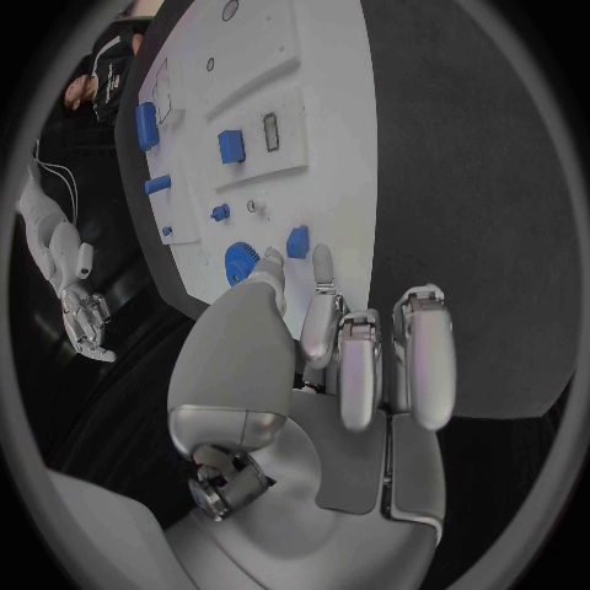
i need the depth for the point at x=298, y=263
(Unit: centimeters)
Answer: about 16 centimeters
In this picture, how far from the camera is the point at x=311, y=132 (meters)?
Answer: about 0.10 meters
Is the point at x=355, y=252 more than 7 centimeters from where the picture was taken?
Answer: yes
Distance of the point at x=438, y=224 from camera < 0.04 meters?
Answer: no
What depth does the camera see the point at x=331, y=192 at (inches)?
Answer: about 5 inches
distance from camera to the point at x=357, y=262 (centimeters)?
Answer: about 13 centimeters
